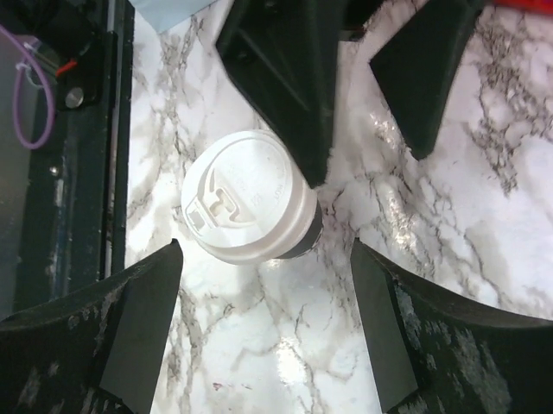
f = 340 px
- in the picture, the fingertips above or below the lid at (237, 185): below
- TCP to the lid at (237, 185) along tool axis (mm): 68
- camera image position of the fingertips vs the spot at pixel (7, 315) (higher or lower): higher
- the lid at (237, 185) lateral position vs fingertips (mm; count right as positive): -20
